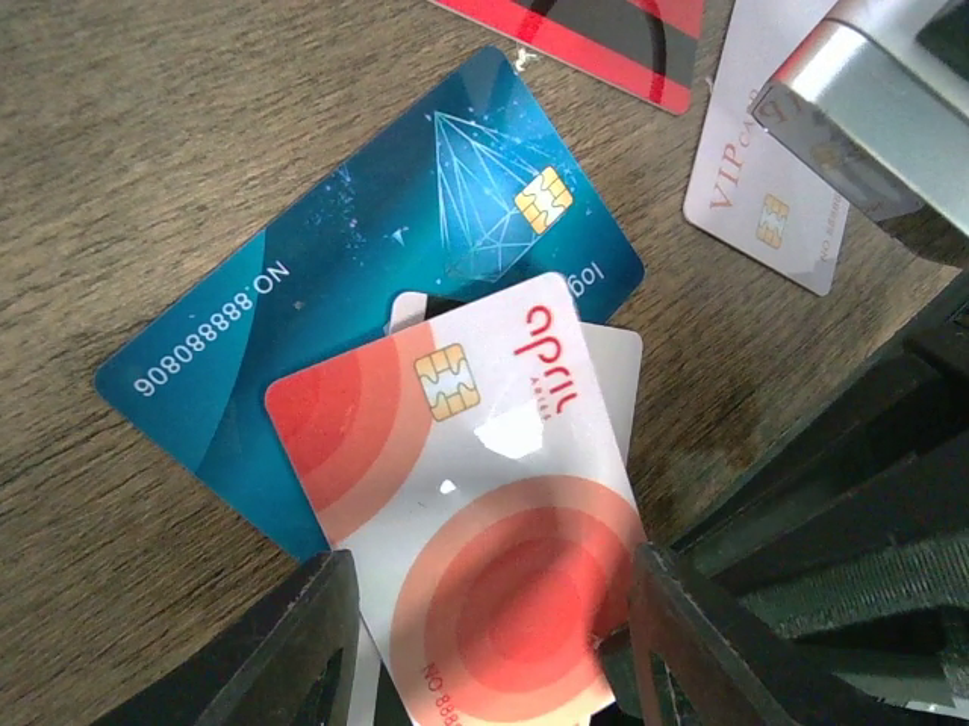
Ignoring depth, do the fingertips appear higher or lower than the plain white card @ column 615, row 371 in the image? Lower
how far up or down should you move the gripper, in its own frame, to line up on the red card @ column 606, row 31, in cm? 8 up
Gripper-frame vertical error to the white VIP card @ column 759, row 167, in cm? 6 up
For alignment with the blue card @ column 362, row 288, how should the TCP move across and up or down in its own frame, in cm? 2 to the left; 4 up
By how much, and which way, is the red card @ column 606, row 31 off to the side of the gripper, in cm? 2 to the right
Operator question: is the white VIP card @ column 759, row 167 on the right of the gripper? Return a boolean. True
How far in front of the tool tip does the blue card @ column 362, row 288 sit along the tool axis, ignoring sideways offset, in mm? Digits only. 20
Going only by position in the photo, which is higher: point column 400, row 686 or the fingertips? The fingertips
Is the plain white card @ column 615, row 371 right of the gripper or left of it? right
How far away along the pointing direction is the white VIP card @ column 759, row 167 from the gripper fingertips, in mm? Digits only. 72
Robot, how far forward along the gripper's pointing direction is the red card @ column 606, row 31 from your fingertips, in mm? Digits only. 60
